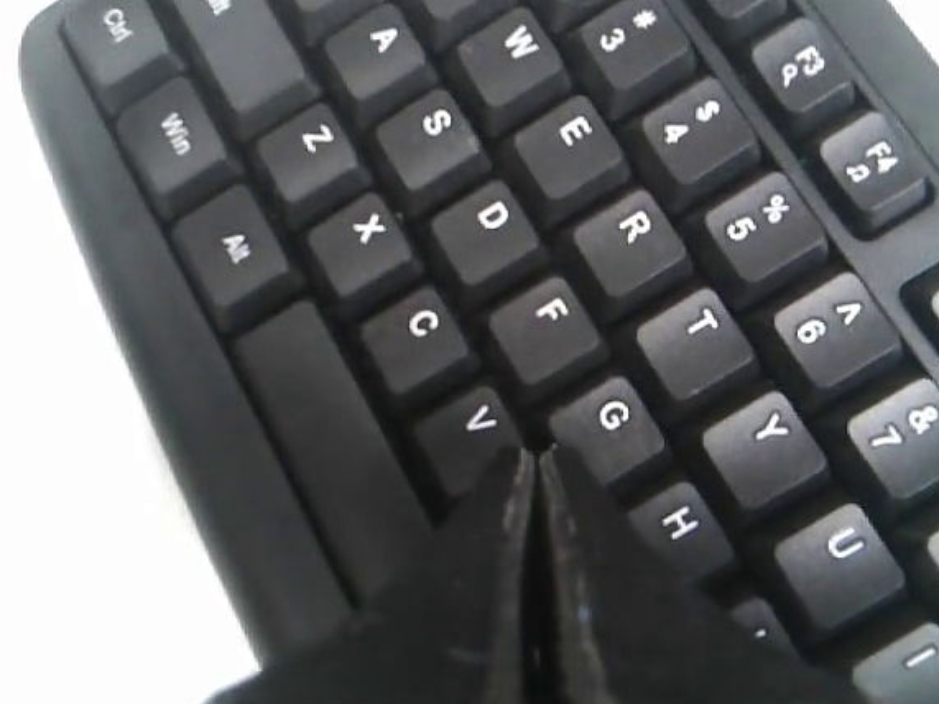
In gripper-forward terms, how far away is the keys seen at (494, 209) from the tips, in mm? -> 29 millimetres from the fingertips.
